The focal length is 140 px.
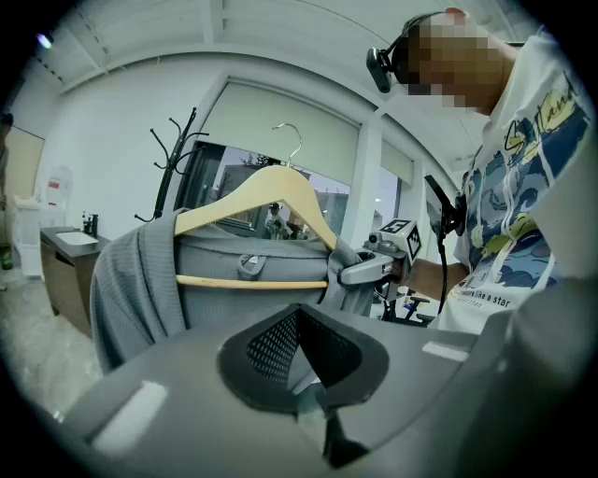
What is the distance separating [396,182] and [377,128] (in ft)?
2.587

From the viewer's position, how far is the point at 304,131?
111.8 centimetres

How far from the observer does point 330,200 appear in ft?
4.579

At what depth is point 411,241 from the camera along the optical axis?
22.2 centimetres

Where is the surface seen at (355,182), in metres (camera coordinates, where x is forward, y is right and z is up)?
(1.235, 0.527, 0.517)

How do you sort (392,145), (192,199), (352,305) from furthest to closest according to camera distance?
(392,145) > (192,199) > (352,305)

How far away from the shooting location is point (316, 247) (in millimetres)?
219

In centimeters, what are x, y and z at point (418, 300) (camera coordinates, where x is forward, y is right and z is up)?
(114.3, 123.2, -65.9)

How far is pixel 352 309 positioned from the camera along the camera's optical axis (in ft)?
0.786

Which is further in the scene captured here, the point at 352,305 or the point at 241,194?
the point at 352,305

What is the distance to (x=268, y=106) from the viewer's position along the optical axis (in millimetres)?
1010

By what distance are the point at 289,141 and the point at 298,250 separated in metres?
1.238

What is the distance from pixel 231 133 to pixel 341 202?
1.224 metres

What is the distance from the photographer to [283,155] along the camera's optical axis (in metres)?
1.099

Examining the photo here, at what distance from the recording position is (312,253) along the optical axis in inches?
8.43

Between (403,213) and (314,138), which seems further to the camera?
(403,213)

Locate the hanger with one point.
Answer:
(271,192)

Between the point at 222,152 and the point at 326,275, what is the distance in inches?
56.82

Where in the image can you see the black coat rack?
(175, 154)
